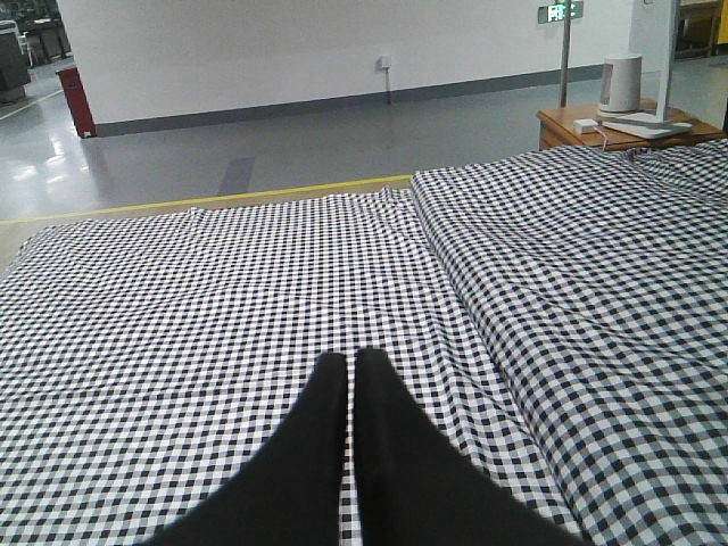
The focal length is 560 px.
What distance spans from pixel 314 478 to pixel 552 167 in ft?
4.19

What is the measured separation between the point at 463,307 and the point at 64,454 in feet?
2.02

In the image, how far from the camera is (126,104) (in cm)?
432.5

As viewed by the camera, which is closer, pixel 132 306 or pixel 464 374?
pixel 464 374

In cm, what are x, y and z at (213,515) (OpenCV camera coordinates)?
(-1.9, 3.7, 7.9)

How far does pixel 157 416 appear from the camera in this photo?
78.1cm

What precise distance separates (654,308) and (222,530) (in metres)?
0.80

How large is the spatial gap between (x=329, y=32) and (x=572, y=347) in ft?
12.94

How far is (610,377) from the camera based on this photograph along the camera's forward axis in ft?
2.11

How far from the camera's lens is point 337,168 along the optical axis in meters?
3.22

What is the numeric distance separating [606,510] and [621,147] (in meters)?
1.32

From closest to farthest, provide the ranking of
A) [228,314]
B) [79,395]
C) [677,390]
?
[677,390], [79,395], [228,314]

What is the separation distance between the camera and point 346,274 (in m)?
1.10

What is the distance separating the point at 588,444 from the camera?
581mm

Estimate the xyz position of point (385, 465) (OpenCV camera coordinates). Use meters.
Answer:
(0.005, 0.032, 0.083)

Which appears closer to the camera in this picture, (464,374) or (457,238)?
(464,374)

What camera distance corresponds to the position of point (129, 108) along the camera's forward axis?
433.8 cm

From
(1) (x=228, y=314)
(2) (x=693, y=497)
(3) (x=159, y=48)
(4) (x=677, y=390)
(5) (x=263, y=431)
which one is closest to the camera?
(2) (x=693, y=497)

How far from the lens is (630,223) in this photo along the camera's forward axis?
0.98 m

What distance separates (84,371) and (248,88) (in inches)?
147.61

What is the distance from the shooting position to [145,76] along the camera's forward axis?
167.16 inches

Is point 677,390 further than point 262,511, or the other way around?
point 677,390

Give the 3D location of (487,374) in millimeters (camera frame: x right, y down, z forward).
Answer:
(190, 176, 787)
